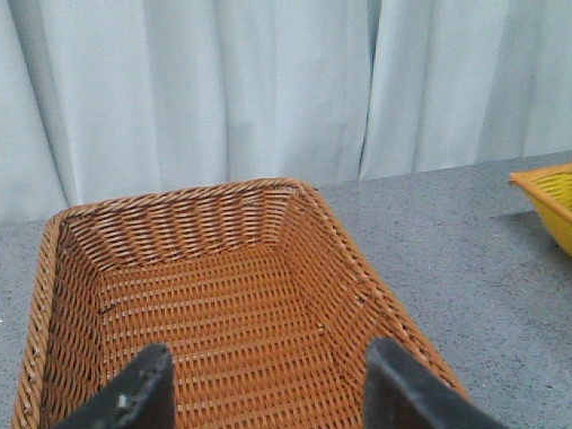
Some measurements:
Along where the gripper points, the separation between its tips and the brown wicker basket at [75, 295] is 0.30 meters.
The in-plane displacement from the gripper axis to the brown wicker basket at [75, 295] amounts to 0.15 meters to the left and 0.12 meters down.
